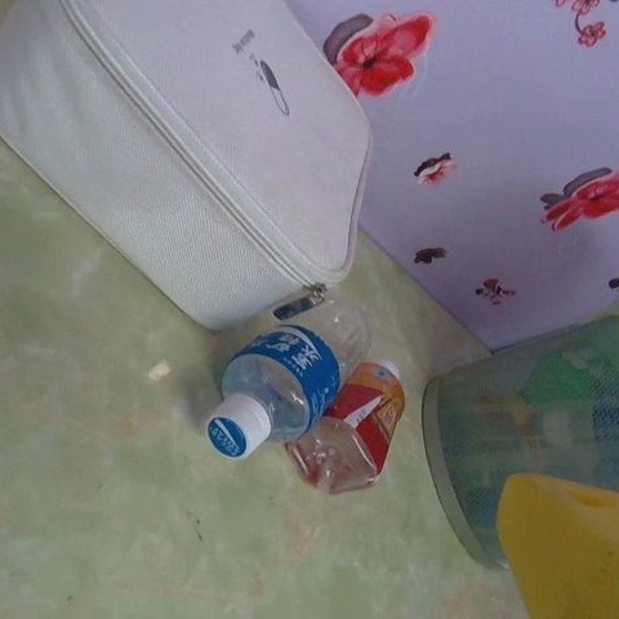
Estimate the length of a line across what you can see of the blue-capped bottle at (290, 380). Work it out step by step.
Physical size ≈ 5.9 cm
Edges: (255, 339), (321, 416)
Size in the image = sqrt((321 - 255)^2 + (416 - 339)^2) = 101 px
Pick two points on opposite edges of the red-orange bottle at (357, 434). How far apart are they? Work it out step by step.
Physical size ≈ 10.0 cm
Edges: (312, 484), (401, 387)
Size in the image = sqrt((401 - 312)^2 + (484 - 387)^2) = 132 px
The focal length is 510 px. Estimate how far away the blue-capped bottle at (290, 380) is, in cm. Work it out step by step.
Depth = focal length * physical size / size in the image = 510 * 5.9 / 101 = 29.8 cm
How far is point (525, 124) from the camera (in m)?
0.517
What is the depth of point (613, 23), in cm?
43.6
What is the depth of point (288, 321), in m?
0.323
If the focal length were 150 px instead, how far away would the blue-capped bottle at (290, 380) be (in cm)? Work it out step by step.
Depth = focal length * physical size / size in the image = 150 * 5.9 / 101 = 8.8 cm
